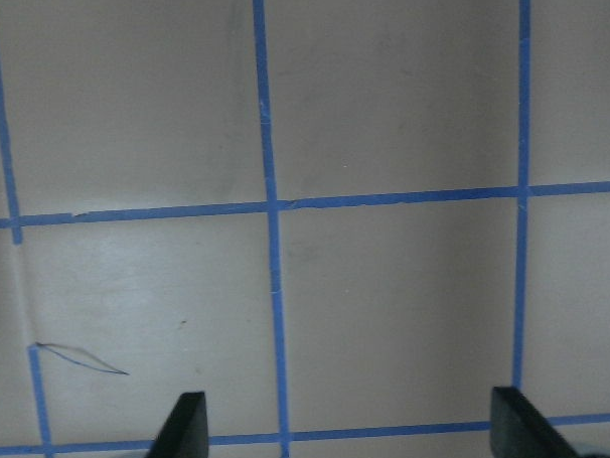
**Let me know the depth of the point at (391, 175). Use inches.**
17.3 in

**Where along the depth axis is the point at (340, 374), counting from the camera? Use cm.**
47.4 cm

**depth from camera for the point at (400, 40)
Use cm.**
42.0 cm

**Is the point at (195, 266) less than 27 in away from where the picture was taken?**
yes

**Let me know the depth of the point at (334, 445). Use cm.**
48.7 cm

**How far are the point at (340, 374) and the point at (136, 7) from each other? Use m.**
0.398 m

